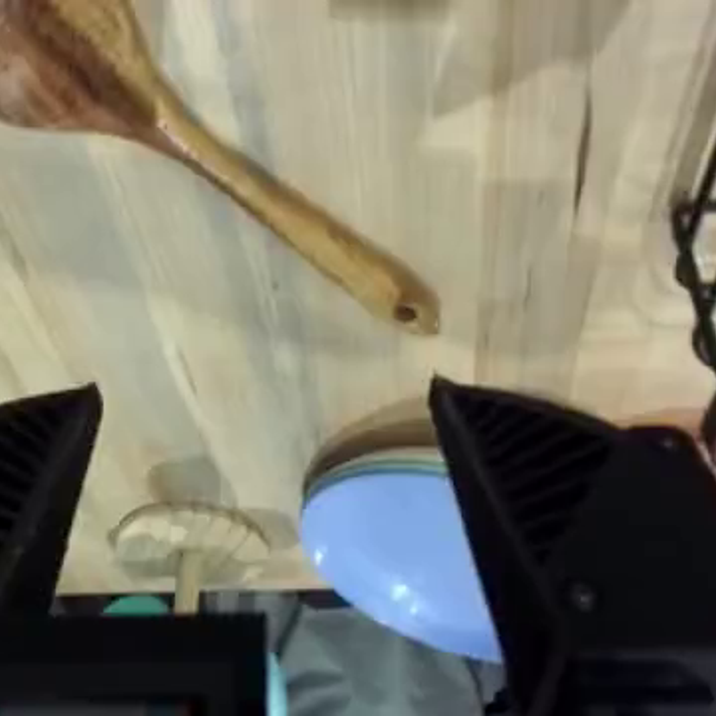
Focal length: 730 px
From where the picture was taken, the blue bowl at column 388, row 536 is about 41.2 cm away.
